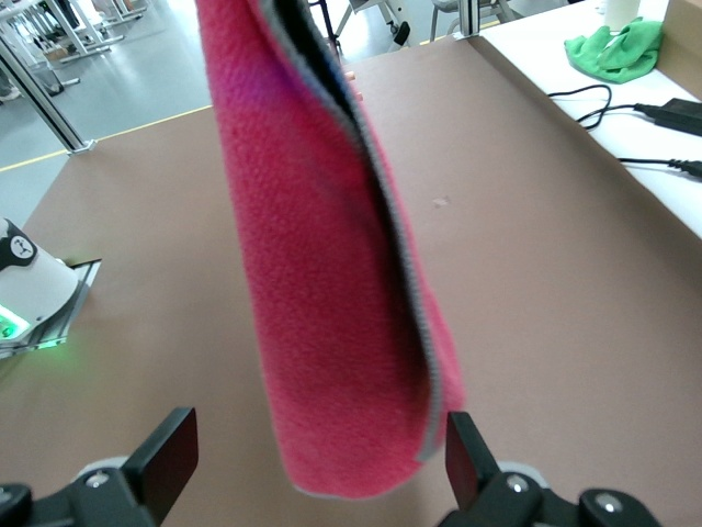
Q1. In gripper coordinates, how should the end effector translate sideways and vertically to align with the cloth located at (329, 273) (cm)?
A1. right by 0.2 cm and up by 5.6 cm

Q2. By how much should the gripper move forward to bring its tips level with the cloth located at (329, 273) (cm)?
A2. 0.6 cm

